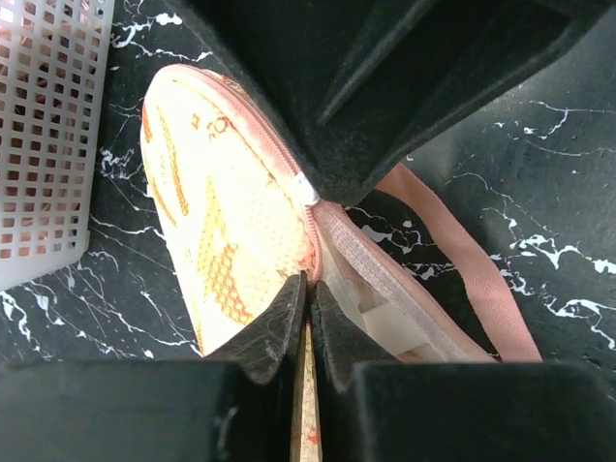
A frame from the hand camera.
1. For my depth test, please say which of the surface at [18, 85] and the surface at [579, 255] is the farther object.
The surface at [18, 85].
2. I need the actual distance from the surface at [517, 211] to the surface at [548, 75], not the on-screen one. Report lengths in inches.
~2.5 in.
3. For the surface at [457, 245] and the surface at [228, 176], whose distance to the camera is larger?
The surface at [457, 245].
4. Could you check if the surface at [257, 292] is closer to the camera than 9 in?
Yes.
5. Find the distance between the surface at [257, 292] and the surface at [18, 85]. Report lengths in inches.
~8.9 in.
